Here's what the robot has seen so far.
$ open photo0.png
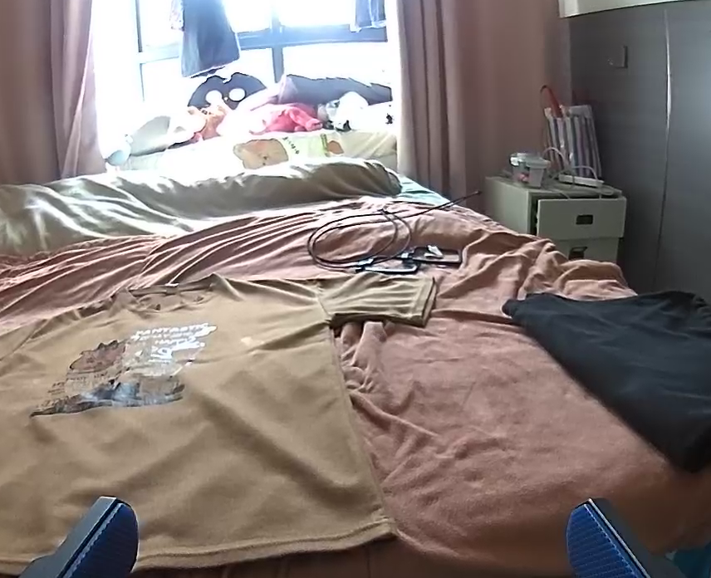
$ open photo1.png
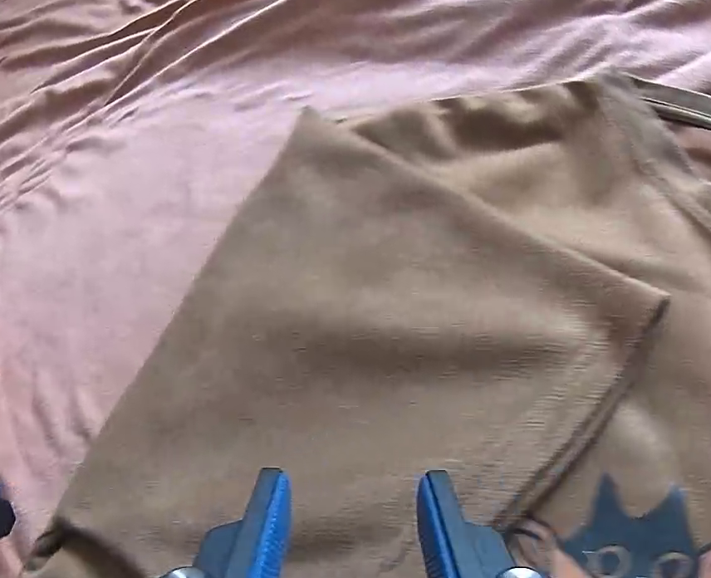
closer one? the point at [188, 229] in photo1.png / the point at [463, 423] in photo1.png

the point at [463, 423] in photo1.png

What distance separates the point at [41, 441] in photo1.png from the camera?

17.5 centimetres

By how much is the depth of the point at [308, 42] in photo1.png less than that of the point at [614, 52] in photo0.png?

137.5 centimetres

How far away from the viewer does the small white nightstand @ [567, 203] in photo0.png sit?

165.6 centimetres

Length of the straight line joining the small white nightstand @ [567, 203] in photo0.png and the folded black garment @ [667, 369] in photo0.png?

133.2 centimetres

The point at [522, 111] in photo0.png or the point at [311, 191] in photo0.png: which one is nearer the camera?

the point at [311, 191] in photo0.png

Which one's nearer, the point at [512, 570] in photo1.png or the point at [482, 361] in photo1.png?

the point at [512, 570] in photo1.png

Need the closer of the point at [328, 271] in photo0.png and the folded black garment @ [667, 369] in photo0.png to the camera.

the folded black garment @ [667, 369] in photo0.png

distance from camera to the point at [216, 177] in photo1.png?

25.6 centimetres

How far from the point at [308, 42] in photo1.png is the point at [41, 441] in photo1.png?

27.1 centimetres

